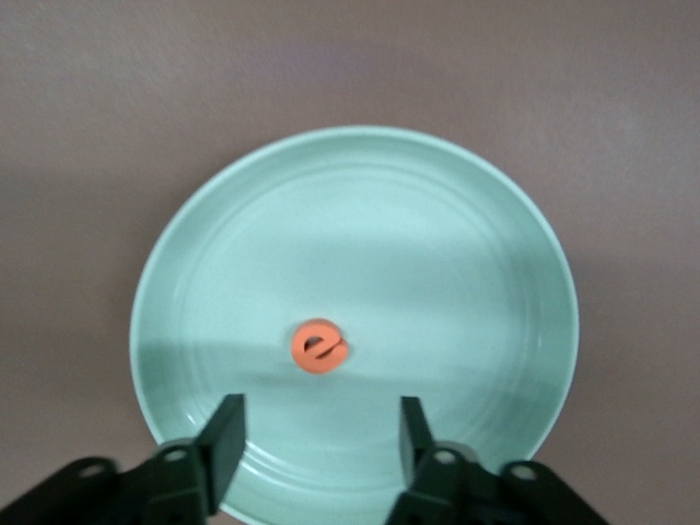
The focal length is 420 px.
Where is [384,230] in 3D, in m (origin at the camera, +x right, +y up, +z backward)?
(0.014, 0.016, -0.194)

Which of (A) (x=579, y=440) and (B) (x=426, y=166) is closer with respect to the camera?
(B) (x=426, y=166)

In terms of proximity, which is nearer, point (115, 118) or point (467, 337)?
point (115, 118)

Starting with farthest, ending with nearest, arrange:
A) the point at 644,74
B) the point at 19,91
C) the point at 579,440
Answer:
the point at 579,440
the point at 644,74
the point at 19,91

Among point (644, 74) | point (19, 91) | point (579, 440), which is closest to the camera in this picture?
point (19, 91)

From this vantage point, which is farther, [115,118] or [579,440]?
[579,440]

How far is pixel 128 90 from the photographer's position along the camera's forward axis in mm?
177

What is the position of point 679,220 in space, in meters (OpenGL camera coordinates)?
(0.164, 0.022, -0.211)

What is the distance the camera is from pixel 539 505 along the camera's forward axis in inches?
3.70

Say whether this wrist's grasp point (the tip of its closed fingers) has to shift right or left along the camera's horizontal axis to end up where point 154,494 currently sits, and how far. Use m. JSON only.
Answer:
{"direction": "left", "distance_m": 0.036}

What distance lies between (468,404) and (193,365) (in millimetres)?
137

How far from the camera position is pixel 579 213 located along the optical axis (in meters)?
0.206

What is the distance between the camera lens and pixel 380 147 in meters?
0.174

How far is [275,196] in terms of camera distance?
183 millimetres

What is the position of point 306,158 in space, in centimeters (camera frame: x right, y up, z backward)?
(-1.9, 4.4, -17.4)

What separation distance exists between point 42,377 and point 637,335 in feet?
0.987

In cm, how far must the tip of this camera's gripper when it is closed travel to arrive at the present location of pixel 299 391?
4.7

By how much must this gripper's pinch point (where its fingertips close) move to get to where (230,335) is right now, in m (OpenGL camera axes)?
(-0.046, 0.027, -0.034)

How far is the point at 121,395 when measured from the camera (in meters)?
0.207

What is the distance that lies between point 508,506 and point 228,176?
0.460ft

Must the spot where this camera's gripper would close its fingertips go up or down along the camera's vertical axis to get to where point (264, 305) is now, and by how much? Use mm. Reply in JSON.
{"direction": "up", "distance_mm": 40}

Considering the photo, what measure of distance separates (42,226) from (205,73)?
9.9 cm

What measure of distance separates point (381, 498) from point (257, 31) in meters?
0.230

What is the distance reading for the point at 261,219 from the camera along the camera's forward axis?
186 mm

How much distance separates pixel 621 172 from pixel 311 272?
0.157m

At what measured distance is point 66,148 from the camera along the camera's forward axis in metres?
0.180

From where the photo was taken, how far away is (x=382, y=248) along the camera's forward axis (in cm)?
19.6
